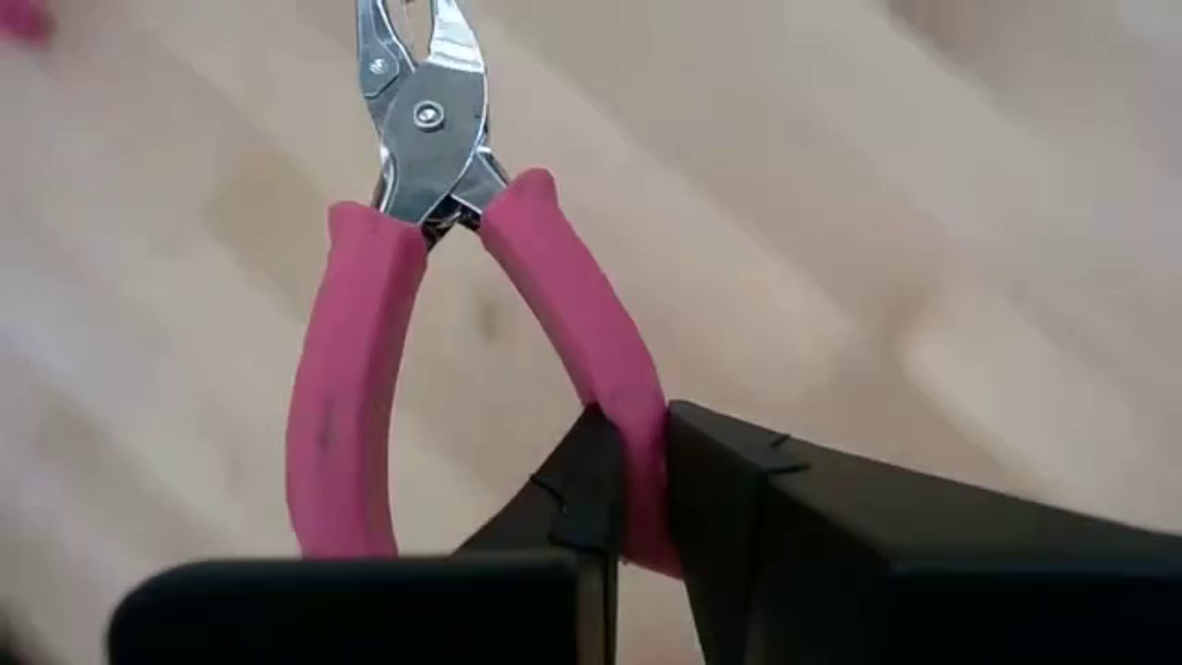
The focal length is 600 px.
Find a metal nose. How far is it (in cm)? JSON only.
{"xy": [425, 93], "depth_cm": 10.4}
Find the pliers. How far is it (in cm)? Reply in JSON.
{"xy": [617, 399], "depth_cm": 9.4}
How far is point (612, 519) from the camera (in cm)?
6.6
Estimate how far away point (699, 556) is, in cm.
7.6
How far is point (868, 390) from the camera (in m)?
0.22
